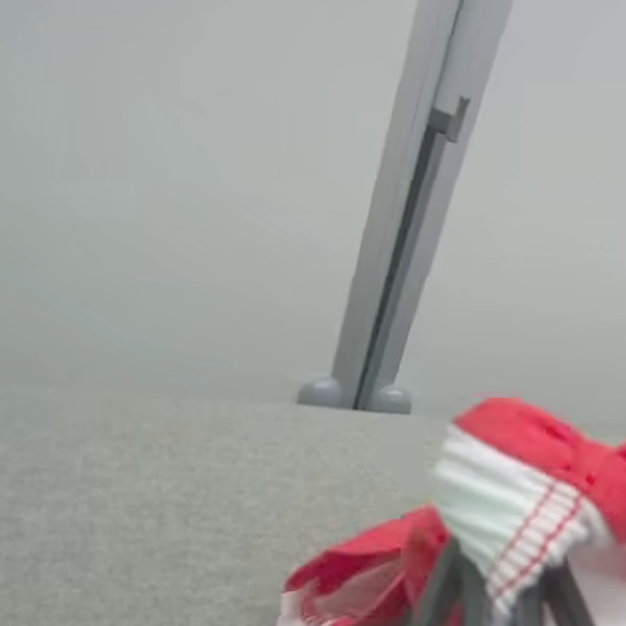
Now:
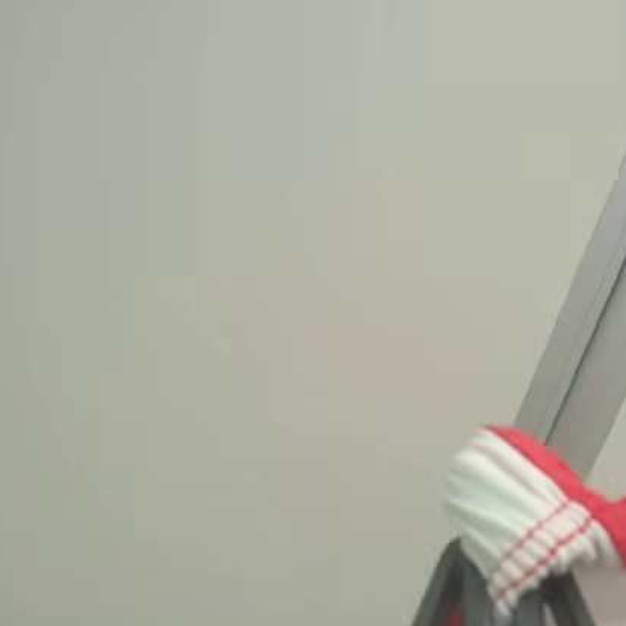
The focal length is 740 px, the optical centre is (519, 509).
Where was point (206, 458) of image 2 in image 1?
out of view
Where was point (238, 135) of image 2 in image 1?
out of view
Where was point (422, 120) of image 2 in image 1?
out of view
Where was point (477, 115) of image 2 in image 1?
out of view
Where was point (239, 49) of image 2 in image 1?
out of view
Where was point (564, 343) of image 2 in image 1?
out of view
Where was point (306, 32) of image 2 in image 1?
out of view
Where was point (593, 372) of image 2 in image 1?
out of view
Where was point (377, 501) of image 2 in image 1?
out of view
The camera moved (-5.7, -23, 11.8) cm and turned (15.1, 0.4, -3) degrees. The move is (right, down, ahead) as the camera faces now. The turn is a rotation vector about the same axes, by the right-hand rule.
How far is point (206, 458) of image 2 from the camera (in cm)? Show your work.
Match in image 1: out of view, so can't triangulate
Estimated depth ≈ 39.8 cm
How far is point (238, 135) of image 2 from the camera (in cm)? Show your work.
Match in image 1: out of view, so can't triangulate
Estimated depth ≈ 34.0 cm
